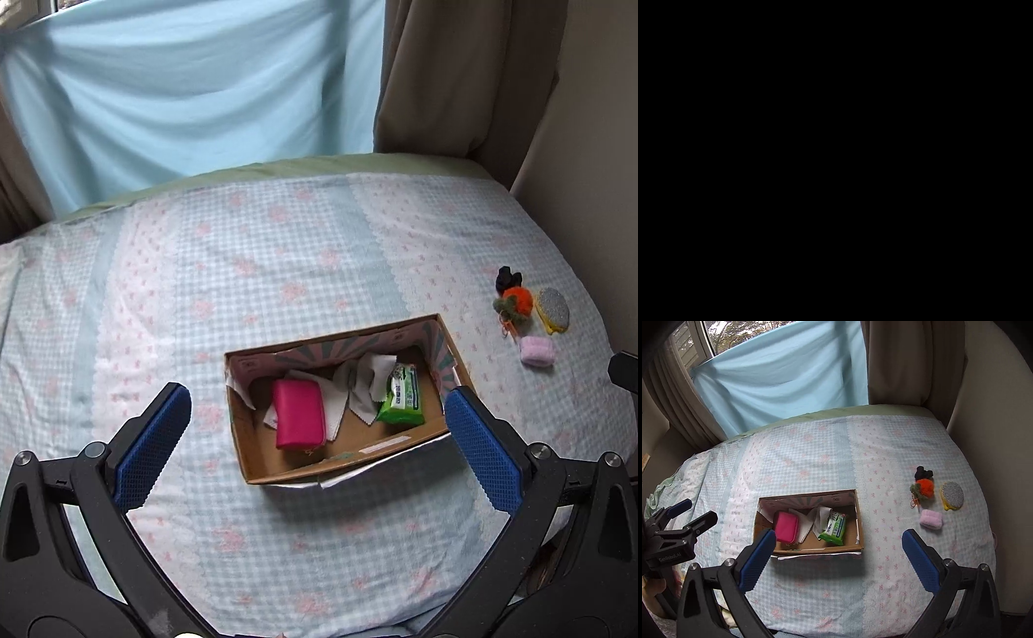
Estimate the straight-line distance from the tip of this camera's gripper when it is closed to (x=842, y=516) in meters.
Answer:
0.320

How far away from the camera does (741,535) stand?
48.8 centimetres

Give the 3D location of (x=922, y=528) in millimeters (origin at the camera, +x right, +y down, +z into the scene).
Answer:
(272, 132, 413)

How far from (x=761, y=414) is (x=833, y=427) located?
0.711 meters

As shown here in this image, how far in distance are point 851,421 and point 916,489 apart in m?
0.463

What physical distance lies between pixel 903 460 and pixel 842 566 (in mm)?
444

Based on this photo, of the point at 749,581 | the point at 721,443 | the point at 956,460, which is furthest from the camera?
the point at 721,443

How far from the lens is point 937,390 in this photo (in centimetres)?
58.5

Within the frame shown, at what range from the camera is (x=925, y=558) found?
7.3 cm

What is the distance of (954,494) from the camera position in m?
0.420

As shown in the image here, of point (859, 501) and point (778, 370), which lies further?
point (778, 370)

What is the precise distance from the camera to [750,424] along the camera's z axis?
103.4 centimetres

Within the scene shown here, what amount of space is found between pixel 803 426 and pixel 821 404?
14.79 inches

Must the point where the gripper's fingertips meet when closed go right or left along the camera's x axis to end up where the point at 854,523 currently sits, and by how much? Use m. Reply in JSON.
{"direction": "right", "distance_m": 0.051}

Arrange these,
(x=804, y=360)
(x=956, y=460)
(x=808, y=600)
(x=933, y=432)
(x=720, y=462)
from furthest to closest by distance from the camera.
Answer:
(x=720, y=462) > (x=804, y=360) > (x=933, y=432) > (x=956, y=460) > (x=808, y=600)

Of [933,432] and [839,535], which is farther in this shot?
[933,432]

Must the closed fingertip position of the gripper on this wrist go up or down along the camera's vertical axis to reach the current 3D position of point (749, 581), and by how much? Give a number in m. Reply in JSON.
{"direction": "down", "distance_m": 0.019}

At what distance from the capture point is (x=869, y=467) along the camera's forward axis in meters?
0.555

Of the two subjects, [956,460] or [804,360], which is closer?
[956,460]

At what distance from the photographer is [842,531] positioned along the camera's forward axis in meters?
0.423

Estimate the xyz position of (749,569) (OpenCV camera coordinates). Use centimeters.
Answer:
(-5.2, 4.8, 6.7)

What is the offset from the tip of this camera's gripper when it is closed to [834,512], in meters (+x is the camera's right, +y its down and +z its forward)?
(-0.008, 0.042, 0.324)

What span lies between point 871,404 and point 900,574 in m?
0.884

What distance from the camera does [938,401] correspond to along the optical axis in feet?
2.104

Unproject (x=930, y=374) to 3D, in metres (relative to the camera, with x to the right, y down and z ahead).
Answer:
(0.514, -0.619, 0.522)

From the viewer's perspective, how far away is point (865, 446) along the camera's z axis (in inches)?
23.78

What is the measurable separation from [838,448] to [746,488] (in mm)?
455
